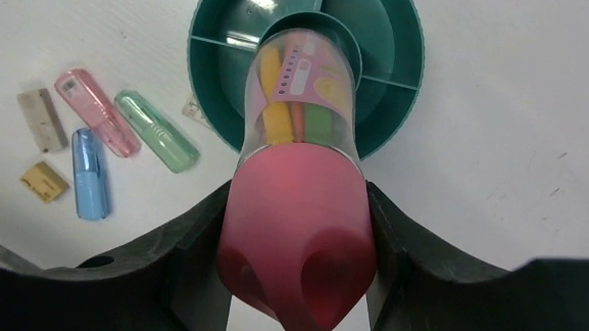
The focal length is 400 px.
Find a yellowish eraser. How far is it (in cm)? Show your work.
Position in the image: (40, 179)
Edge pixels: (30, 169), (58, 196)
Size in pixels = sqrt((58 - 30)**2 + (196 - 169)**2) = 39 px
True size ~ 3.3 cm
Depth = focal length * true size / size in pixels = 400 * 3.3 / 39 = 33.8 cm
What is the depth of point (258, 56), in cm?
17.7
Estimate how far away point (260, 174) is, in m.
0.11
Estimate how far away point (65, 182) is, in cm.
36.2
